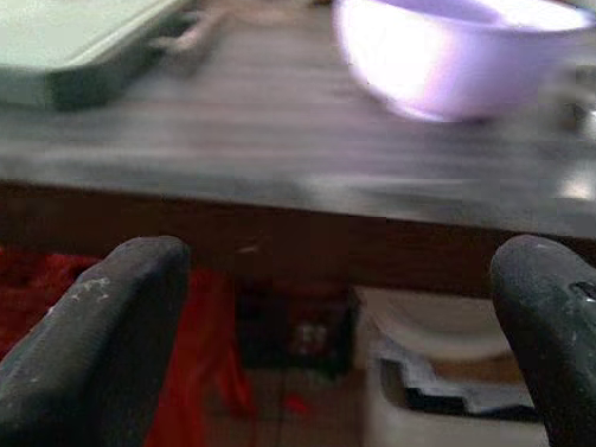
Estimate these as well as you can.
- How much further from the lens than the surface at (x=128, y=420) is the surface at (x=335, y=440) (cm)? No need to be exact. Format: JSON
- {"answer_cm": 81}
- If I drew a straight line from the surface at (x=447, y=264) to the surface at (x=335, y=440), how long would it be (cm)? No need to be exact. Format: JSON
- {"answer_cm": 74}
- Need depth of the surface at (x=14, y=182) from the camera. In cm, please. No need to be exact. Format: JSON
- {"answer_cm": 23}
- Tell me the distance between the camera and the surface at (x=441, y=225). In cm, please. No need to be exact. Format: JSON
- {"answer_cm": 23}
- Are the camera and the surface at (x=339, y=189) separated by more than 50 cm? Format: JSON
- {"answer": false}
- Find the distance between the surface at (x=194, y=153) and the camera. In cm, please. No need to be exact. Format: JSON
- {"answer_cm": 23}
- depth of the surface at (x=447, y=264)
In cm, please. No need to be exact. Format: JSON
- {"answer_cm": 24}
